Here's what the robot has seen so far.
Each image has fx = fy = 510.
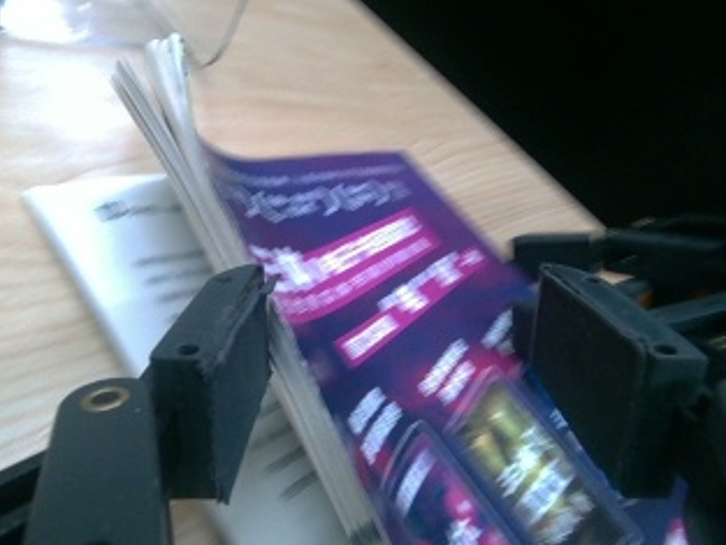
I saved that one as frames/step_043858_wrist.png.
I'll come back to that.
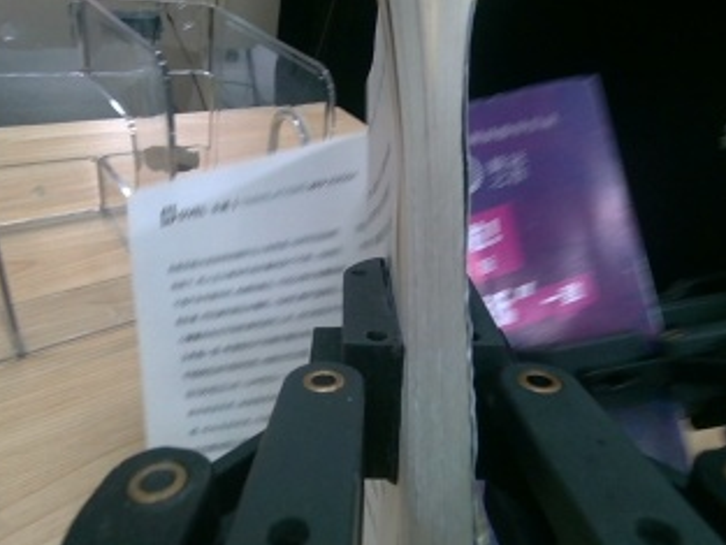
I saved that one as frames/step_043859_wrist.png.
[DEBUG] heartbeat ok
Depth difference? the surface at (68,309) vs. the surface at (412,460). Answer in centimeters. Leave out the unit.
21.2
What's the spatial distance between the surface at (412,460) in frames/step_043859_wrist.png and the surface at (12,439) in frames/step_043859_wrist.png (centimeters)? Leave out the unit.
22.7
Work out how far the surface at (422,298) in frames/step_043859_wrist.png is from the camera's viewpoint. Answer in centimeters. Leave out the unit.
7.6
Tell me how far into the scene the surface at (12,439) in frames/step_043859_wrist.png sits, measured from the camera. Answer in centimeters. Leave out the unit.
22.1
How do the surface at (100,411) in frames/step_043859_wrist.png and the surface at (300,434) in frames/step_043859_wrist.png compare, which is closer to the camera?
surface at (300,434) in frames/step_043859_wrist.png
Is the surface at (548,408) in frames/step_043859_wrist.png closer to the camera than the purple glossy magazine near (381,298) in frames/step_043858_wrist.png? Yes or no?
yes
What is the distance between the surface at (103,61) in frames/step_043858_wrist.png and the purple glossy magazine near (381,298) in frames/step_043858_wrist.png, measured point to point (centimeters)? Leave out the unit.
15.8
